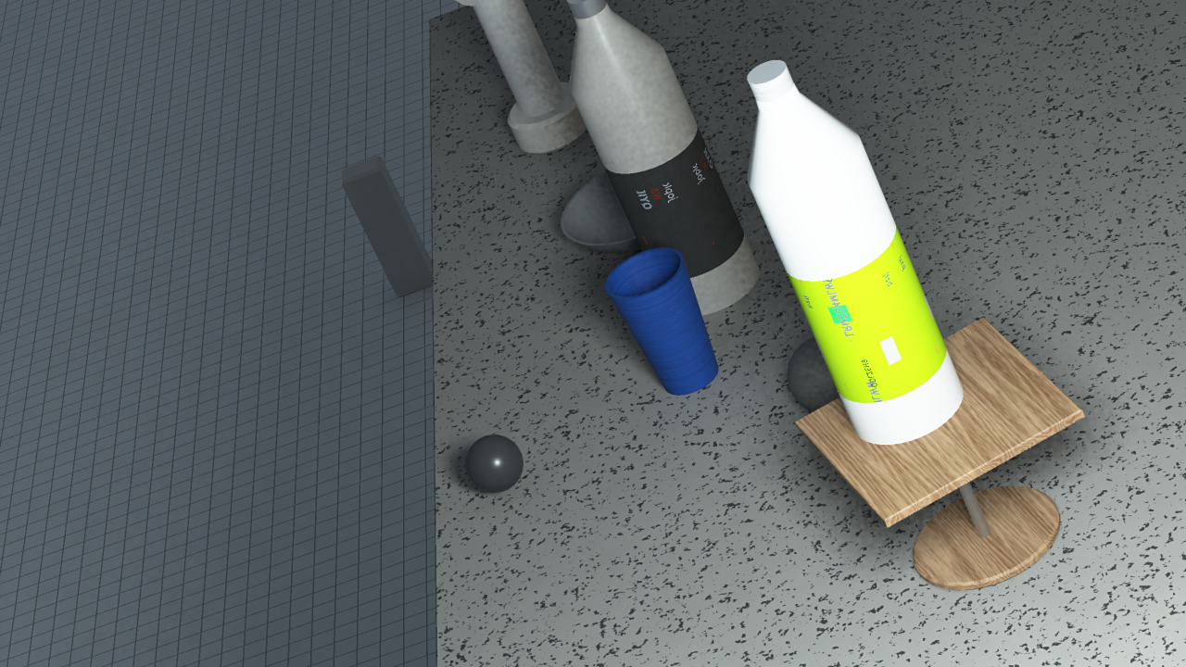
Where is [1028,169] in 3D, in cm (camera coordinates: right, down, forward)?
(37.8, -14.2, 356.2)

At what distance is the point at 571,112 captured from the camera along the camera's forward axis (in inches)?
153.61

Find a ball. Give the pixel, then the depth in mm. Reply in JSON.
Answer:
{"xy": [494, 463], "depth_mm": 3429}

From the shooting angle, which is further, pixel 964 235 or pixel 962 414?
pixel 964 235

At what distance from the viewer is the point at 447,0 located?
20.787 feet

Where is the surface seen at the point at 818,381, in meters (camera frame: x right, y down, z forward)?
(0.183, 0.039, 3.322)

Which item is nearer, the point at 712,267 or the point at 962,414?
the point at 962,414

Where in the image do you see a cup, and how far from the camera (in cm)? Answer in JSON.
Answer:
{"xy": [664, 318], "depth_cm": 342.5}

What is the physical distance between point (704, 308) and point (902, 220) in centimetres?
19.0

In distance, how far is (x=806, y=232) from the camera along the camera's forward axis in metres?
2.970

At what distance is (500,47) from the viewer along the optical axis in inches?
152.48

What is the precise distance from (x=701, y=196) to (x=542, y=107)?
425 mm

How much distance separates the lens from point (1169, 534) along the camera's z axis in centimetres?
306.2

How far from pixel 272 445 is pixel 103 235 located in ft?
2.657

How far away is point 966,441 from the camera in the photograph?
3.037 metres

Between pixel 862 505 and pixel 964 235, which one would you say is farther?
pixel 964 235

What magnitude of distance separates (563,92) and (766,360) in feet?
1.797

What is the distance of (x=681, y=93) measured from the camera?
11.469 ft

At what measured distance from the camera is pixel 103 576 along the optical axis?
17.480 feet
